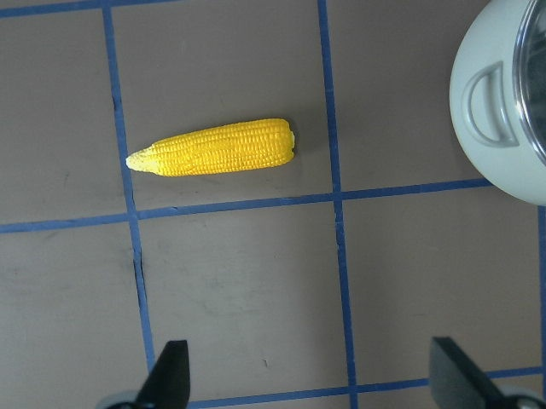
To get the lid sliding toward the corn, which side of it do I hit, right or left, camera view?
right
Suppose I rotate this shot 90° counterclockwise to make it portrait. Will the corn sit higher or lower in the frame than the lid?
lower
